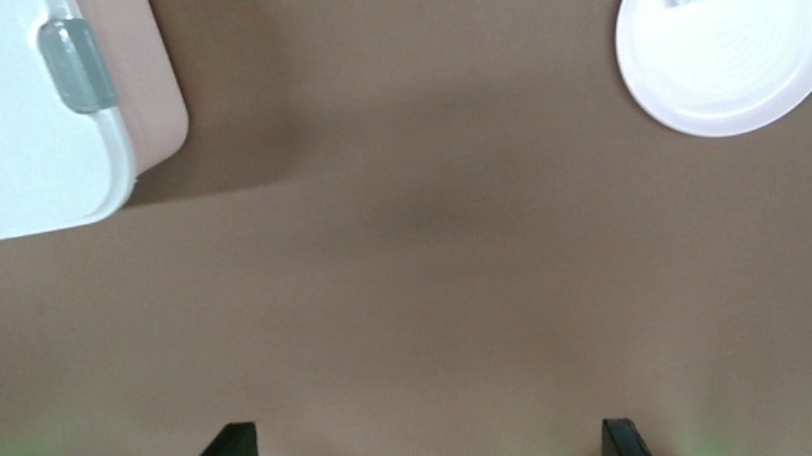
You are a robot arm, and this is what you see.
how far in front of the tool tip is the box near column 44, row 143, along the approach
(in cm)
Something like 30.1 centimeters.
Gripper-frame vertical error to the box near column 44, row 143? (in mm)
Move 85 millimeters up.
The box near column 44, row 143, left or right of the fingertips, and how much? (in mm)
Just about 317 millimeters to the left.
